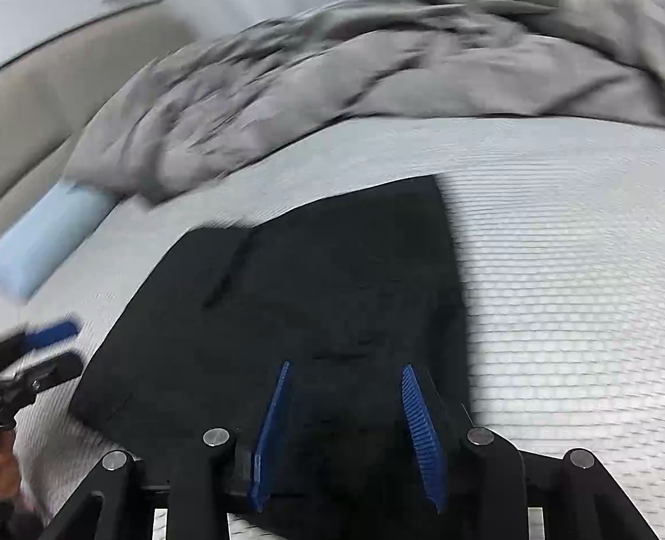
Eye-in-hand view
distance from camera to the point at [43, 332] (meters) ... 0.216
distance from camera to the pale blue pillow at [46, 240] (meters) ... 0.627
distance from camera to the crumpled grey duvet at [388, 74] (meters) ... 0.533
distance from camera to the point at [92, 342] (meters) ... 0.355
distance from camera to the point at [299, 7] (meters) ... 1.176
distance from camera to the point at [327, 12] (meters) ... 0.550
